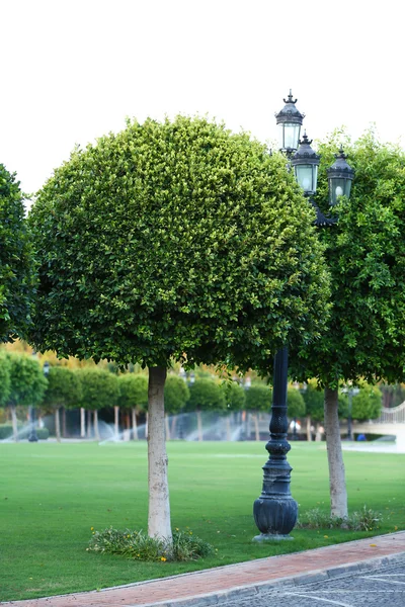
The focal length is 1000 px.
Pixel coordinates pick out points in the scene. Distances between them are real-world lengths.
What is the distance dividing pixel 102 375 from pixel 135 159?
65822 millimetres

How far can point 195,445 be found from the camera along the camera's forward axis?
66.5m

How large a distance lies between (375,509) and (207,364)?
380 inches

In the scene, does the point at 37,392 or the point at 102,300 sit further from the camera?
the point at 37,392

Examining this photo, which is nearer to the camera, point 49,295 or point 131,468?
point 49,295

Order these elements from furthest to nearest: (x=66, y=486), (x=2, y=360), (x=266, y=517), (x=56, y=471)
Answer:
(x=2, y=360) → (x=56, y=471) → (x=66, y=486) → (x=266, y=517)

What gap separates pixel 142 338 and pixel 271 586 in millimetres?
3718

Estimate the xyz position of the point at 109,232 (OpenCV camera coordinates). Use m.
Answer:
(-1.25, -0.96, 13.45)

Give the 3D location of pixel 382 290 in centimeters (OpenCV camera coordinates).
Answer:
(315, -22, 1747)

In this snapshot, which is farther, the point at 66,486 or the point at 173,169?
the point at 66,486

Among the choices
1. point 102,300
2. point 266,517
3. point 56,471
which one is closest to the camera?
point 102,300

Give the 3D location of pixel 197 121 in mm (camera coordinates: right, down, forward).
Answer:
(-66, -2638, 14469)

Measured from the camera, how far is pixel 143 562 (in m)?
13.7

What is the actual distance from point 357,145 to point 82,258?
7.42m

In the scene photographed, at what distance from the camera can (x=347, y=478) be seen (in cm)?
3400

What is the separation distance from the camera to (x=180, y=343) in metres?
13.4

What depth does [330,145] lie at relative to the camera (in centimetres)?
1923

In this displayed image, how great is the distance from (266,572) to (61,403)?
66.4m

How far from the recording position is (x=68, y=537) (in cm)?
1656

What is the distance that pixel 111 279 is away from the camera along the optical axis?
525 inches

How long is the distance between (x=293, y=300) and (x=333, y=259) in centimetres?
395

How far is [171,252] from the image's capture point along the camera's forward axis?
522 inches

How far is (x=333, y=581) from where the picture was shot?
1285 centimetres
